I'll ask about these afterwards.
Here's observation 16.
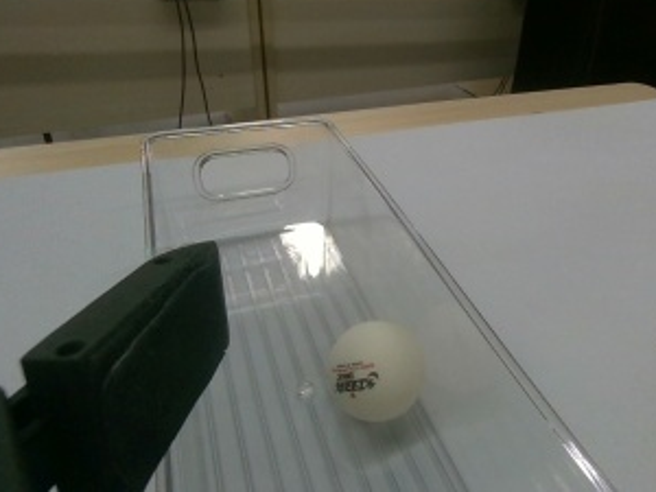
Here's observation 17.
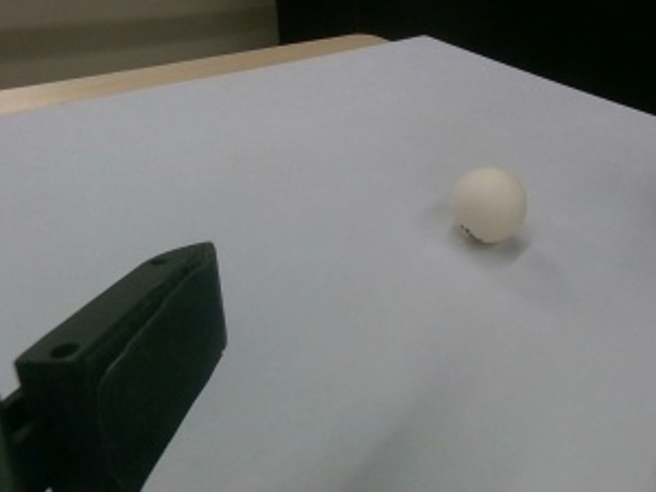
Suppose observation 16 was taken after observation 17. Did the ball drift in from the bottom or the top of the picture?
the top

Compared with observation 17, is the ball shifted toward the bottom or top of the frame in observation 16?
bottom

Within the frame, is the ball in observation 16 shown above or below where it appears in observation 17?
below

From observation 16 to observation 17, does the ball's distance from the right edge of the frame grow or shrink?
shrink

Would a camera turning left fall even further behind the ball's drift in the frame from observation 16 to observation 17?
yes

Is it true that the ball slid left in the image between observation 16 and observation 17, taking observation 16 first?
no

